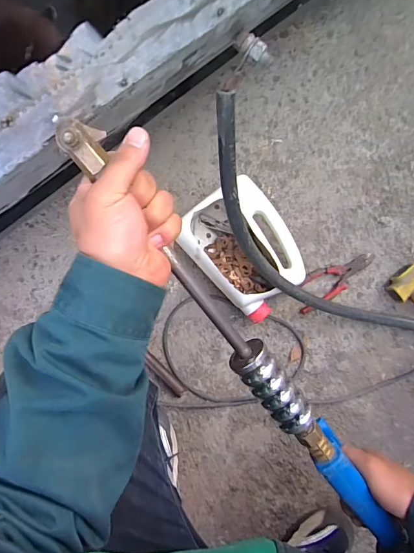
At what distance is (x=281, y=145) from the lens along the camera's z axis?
2.541 ft

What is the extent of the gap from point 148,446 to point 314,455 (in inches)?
7.29

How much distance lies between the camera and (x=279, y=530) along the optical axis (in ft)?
2.297

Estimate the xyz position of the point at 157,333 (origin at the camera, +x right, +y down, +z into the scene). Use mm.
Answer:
(-94, 108, 726)

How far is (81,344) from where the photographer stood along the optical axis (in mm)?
276

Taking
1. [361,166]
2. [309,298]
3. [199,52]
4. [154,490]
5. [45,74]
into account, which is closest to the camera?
[45,74]

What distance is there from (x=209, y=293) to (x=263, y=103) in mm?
414

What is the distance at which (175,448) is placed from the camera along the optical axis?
2.210ft

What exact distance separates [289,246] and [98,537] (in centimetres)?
52.6

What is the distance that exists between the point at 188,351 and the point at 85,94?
0.515m

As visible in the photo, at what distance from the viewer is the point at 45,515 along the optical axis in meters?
0.272

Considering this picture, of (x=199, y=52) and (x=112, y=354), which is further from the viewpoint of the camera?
(x=199, y=52)

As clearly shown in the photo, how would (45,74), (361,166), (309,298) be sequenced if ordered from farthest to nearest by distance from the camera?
1. (361,166)
2. (309,298)
3. (45,74)

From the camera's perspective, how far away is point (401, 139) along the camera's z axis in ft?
2.557

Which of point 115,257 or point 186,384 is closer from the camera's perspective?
point 115,257

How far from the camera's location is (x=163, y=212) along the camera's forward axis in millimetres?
319

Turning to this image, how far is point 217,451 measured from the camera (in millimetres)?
708

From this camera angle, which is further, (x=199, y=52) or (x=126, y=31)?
(x=199, y=52)

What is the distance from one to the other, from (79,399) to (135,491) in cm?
19.2

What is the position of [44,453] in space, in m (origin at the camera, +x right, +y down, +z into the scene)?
(-0.116, 0.126, 0.271)

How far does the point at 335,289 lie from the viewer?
73.6 cm

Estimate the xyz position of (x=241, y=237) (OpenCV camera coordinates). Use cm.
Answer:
(5.2, -5.8, 55.9)

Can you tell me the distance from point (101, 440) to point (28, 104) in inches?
10.30
